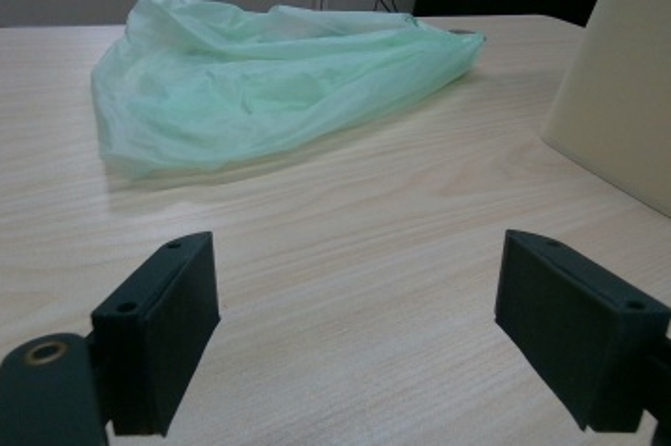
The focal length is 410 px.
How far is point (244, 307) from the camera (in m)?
0.170
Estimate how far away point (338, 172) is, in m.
0.253
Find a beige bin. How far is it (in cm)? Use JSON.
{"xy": [638, 111], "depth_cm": 25.3}
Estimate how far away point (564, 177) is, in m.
0.278
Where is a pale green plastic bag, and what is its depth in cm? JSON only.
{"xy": [227, 81], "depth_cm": 28.7}
